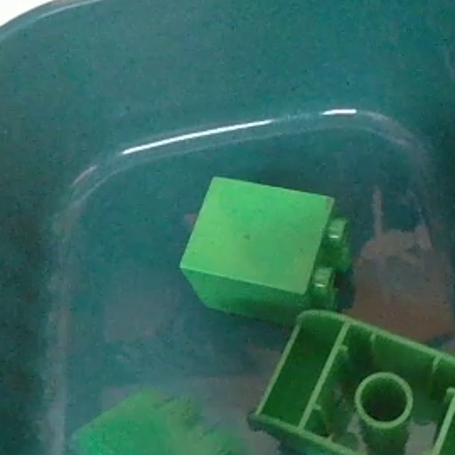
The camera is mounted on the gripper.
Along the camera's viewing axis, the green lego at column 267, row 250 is 189 mm out.
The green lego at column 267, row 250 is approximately 49 mm in width.
